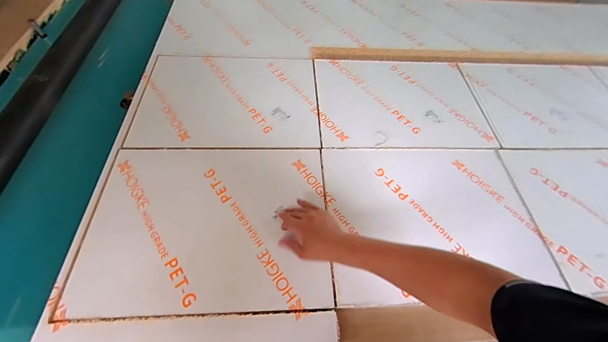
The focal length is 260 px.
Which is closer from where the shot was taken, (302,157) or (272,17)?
(302,157)

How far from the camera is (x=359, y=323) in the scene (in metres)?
0.473

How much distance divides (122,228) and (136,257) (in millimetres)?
71

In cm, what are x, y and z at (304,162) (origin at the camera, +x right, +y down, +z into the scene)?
(0.0, -2.0, 62.9)

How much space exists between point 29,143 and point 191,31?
21.37 inches

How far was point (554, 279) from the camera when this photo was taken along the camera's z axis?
1.711 feet

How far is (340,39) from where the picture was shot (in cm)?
88.8

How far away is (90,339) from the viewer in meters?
0.419

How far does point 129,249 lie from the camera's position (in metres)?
0.499

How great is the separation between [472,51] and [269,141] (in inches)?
29.35

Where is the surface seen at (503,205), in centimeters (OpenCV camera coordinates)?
(43.9, 7.6, 57.9)

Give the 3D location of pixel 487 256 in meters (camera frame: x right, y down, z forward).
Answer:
(0.441, 0.204, 0.630)

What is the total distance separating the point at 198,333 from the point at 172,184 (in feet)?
0.993

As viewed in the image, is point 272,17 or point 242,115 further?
point 272,17

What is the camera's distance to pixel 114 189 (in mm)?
558

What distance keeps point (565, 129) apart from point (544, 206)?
0.881 ft

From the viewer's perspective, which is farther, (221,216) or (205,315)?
(221,216)

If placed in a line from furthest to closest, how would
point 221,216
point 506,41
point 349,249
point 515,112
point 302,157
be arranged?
point 506,41, point 515,112, point 302,157, point 221,216, point 349,249

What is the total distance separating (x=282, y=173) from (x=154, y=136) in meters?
0.329

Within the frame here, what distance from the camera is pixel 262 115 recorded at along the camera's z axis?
2.277 feet

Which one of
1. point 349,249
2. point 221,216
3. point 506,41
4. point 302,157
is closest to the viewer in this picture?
point 349,249

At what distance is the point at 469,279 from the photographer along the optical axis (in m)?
0.335

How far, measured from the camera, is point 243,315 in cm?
45.7
